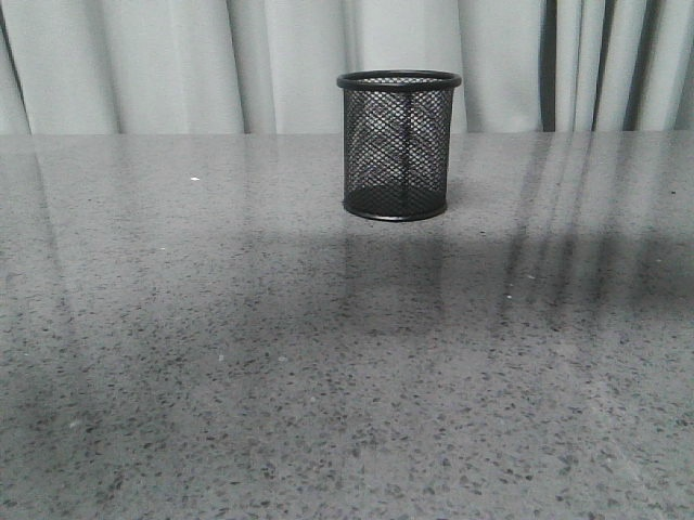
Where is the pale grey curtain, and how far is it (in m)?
(67, 66), 0.637 m
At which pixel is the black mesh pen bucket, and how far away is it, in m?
(402, 178), 0.371 m
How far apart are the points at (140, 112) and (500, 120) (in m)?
0.47
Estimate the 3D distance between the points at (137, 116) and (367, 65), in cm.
31.0
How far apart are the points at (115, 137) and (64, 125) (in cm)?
6.0
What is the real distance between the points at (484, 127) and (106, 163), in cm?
49.6
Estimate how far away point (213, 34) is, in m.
0.62
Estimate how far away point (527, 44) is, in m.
0.66
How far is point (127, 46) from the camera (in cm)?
67.8
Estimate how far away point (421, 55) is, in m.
0.63
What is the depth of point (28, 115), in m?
0.66
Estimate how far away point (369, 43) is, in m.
0.65
